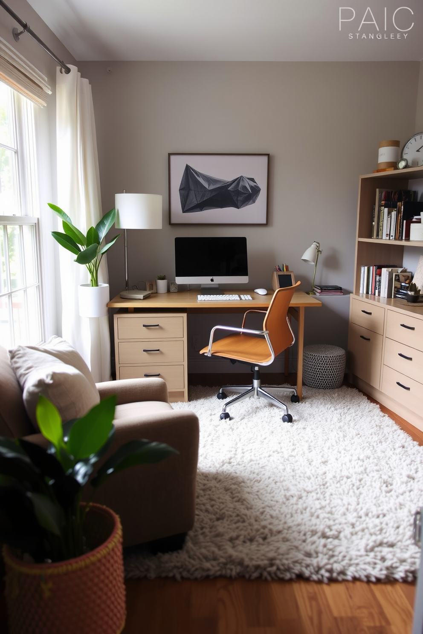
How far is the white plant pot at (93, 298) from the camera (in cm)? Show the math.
Endpoints: (88, 283), (88, 317)
Real size ≈ 22.7 cm
Apparent size = 317 - 283 = 34 px
Focal length ≈ 470 px
Depth = focal length * real size / apparent size = 470 * 22.7 / 34 = 313.8 cm
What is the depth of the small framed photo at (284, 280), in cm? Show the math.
Endpoints: (271, 281), (294, 281)
Real size ≈ 18.6 cm
Apparent size = 294 - 271 = 23 px
Depth = focal length * real size / apparent size = 470 * 18.6 / 23 = 380.1 cm
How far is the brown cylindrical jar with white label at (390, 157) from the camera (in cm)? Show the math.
Endpoints: (388, 140), (388, 169)
Real size ≈ 21.5 cm
Apparent size = 169 - 140 = 29 px
Depth = focal length * real size / apparent size = 470 * 21.5 / 29 = 348.4 cm
